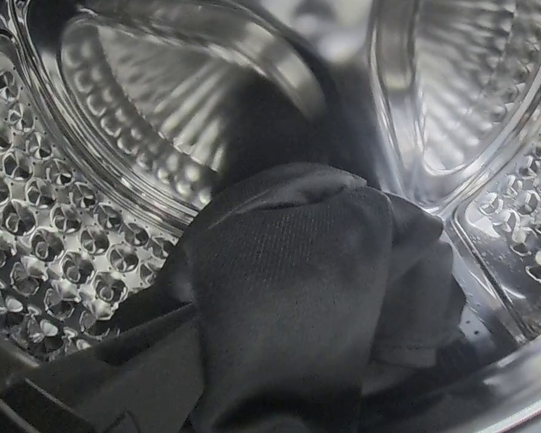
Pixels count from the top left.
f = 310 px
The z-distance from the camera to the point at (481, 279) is 22.5 centimetres.
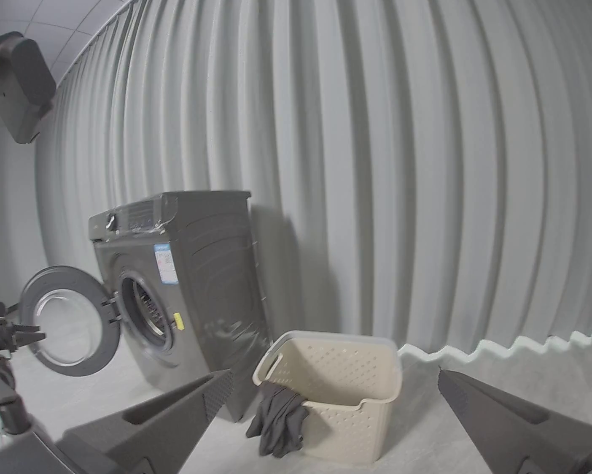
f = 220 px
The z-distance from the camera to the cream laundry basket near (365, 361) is 62.1 centimetres.
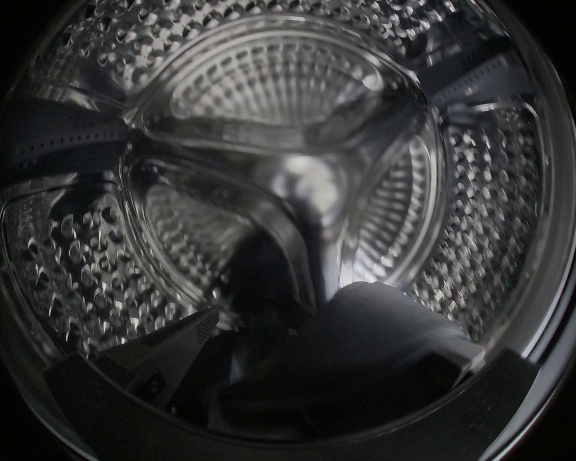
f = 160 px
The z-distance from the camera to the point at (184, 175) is 15.6 centimetres.
